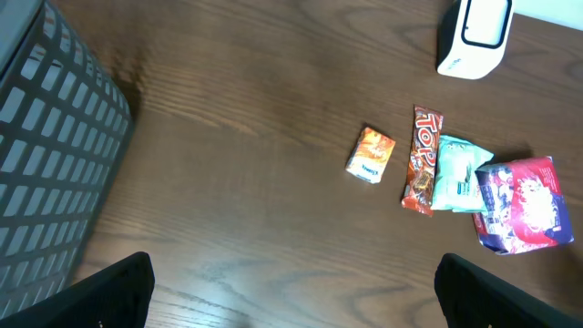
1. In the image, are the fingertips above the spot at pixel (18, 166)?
No.
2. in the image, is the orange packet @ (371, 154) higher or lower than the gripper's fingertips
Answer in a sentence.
The orange packet @ (371, 154) is higher in the image.
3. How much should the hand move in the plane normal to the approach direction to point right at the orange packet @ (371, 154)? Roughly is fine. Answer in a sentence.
The sideways and vertical offset from the gripper's axis to the orange packet @ (371, 154) is 12 cm to the right and 12 cm down.
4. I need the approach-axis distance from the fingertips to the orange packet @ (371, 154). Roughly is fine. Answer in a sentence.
Along the tool axis, the orange packet @ (371, 154) sits beyond the tool tip by 35 cm.
